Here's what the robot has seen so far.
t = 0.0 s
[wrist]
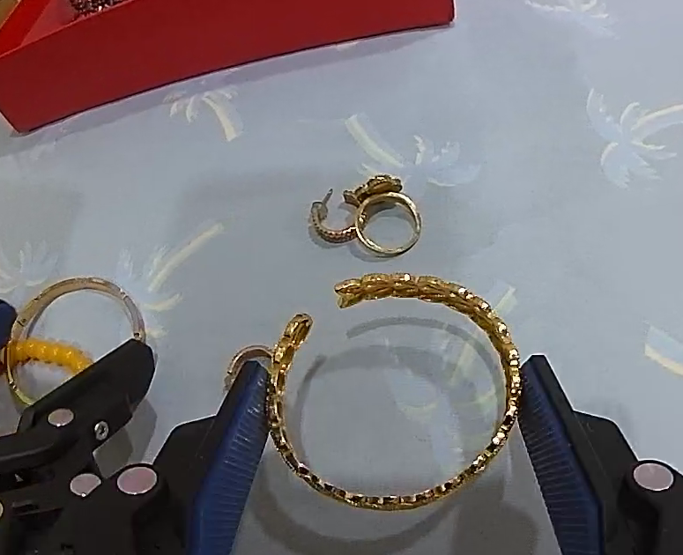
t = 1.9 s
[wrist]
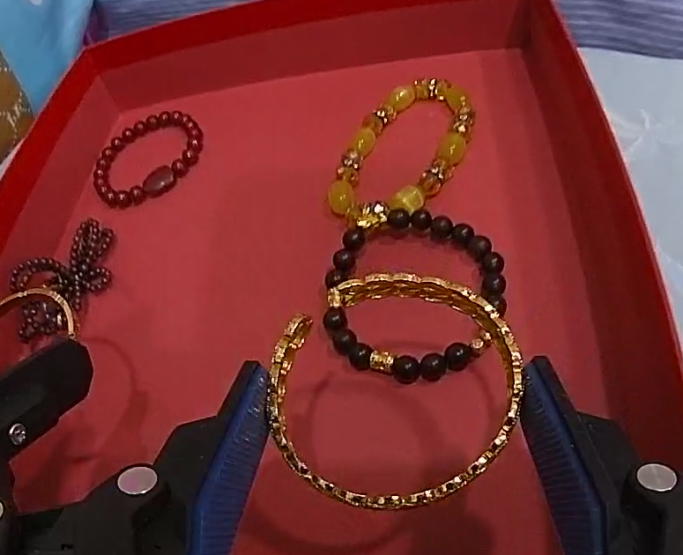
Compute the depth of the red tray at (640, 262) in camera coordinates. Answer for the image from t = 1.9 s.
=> 122 mm.
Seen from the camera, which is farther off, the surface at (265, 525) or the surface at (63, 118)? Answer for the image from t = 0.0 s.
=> The surface at (63, 118).
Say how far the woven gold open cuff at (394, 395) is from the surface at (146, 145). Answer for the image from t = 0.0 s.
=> 153 mm.
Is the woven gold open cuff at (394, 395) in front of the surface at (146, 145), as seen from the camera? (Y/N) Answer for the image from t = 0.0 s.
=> Y.
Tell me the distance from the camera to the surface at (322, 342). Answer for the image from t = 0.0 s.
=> 158 mm.
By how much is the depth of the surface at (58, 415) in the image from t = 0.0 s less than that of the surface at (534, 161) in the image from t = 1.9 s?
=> 87 mm.
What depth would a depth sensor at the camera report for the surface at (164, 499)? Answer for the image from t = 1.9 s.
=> 77 mm.
